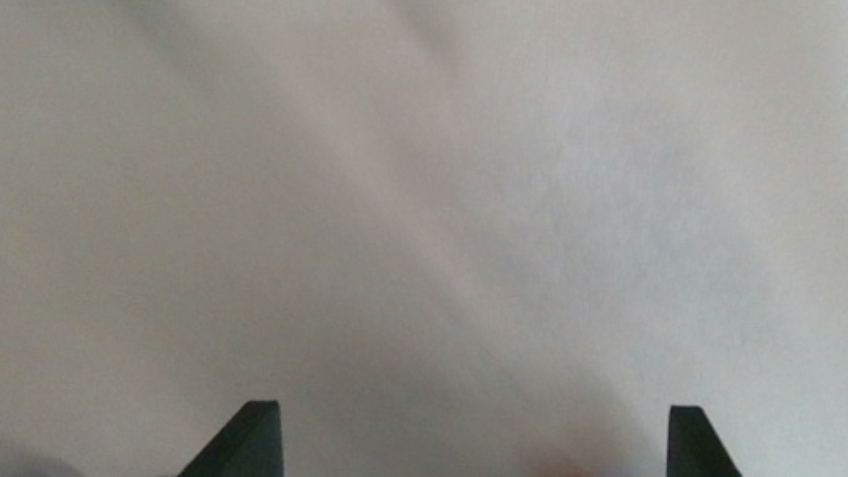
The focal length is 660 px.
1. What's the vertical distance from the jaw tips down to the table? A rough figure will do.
5 in
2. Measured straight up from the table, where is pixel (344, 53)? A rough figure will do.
0 in
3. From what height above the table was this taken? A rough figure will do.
10 in
